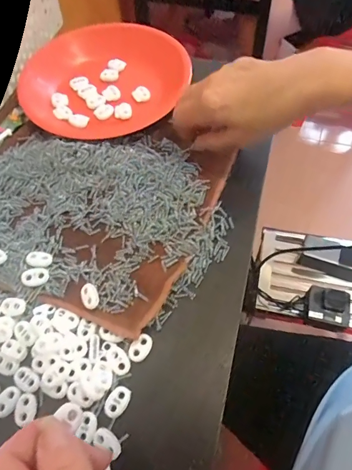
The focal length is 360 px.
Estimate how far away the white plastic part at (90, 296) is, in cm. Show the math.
Opposite edges: (89, 283), (89, 310)
Real span ≈ 2.3 cm
Apparent span = 310 - 283 = 27 px
Depth = focal length × real span / apparent span = 360 × 2.3 / 27 = 30.7 cm
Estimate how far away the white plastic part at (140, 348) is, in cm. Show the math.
Opposite edges: (151, 337), (129, 359)
Real span ≈ 2.4 cm
Apparent span = √((151 - 129)² + (359 - 337)²) = 31 px
Depth = focal length × real span / apparent span = 360 × 2.4 / 31 = 27.9 cm
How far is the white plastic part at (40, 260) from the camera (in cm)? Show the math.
Opposite edges: (25, 258), (52, 260)
Real span ≈ 2.5 cm
Apparent span = √((52 - 25)² + (260 - 258)²) = 27 px
Depth = focal length × real span / apparent span = 360 × 2.5 / 27 = 33.3 cm
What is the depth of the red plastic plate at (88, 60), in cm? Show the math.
Opposite edges: (18, 102), (190, 60)
Real span ≈ 21.5 cm
Apparent span = √((190 - 18)² + (102 - 60)²) = 177 px
Depth = focal length × real span / apparent span = 360 × 21.5 / 177 = 43.7 cm
